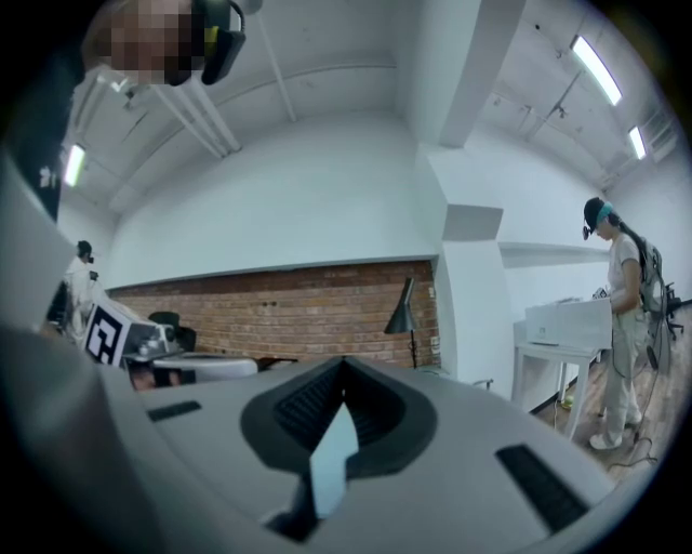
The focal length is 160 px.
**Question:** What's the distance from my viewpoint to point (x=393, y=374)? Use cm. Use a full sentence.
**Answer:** The depth of point (x=393, y=374) is 8.0 cm.

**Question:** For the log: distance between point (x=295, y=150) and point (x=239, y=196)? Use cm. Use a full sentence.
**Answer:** Measured point to point, point (x=295, y=150) and point (x=239, y=196) are 59.3 cm apart.

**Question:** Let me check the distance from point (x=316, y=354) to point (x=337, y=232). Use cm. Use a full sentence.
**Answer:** As the crow flies, point (x=316, y=354) to point (x=337, y=232) is 74.3 cm.

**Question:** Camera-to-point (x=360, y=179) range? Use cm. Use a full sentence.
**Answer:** The camera is separated from point (x=360, y=179) by 100.5 cm.

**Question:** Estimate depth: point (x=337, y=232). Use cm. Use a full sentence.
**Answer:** The z-distance from the camera to point (x=337, y=232) is 93.0 cm.

